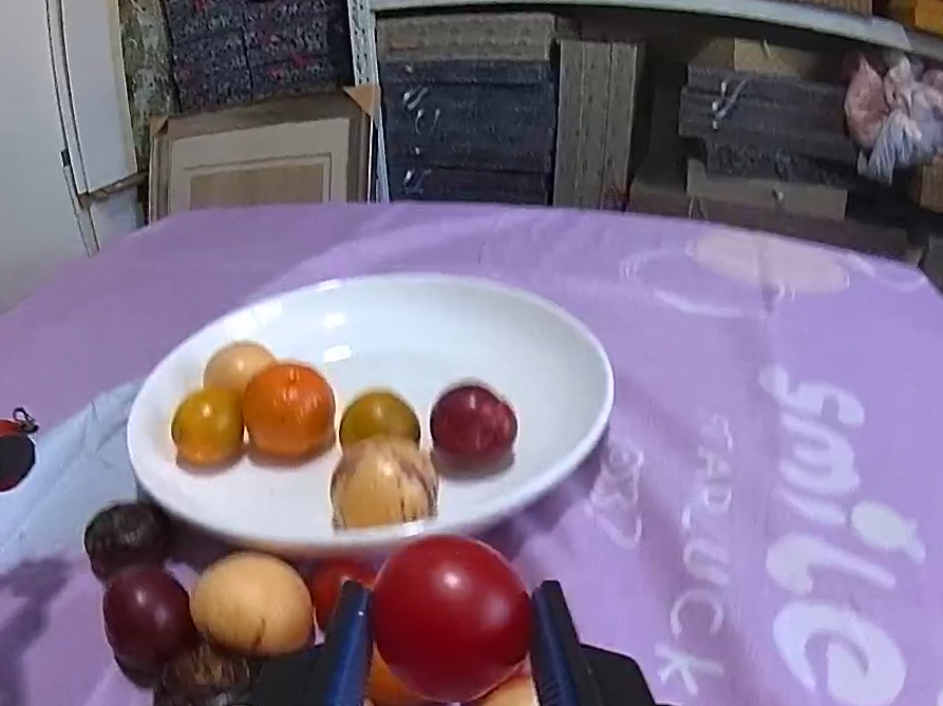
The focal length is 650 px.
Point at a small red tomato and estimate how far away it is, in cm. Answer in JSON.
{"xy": [449, 606], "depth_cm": 11.3}
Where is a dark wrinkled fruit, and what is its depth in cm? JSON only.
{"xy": [127, 535], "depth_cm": 26.6}
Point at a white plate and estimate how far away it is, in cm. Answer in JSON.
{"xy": [408, 335], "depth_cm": 42.5}
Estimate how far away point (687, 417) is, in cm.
34.8
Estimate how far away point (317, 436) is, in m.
0.319
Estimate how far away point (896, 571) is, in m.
0.247
